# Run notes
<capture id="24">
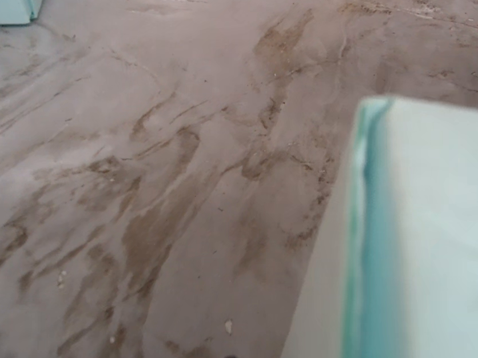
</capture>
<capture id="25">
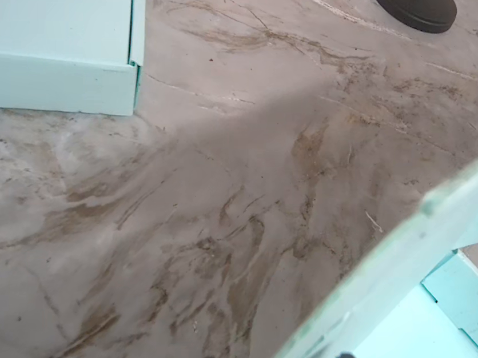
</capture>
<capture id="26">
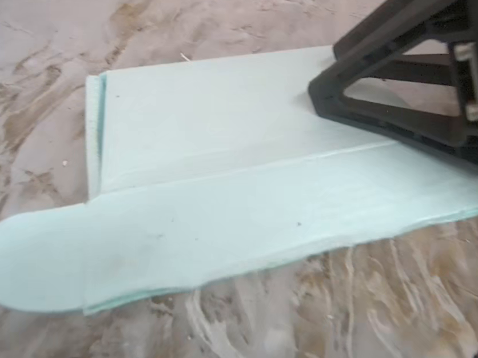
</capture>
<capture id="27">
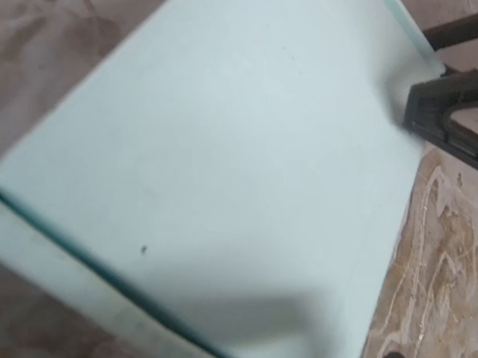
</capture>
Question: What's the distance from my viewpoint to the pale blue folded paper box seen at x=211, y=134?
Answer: 10.1 cm

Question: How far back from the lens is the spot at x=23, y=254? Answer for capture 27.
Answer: 7.6 cm

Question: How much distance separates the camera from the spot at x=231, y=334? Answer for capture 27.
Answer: 9.4 cm

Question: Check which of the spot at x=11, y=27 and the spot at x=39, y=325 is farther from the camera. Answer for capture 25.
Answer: the spot at x=11, y=27

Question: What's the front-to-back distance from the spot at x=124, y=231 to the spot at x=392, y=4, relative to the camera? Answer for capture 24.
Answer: 8.8 cm

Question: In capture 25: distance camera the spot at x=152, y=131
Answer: 27.8 cm

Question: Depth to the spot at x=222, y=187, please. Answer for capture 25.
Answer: 26.6 cm

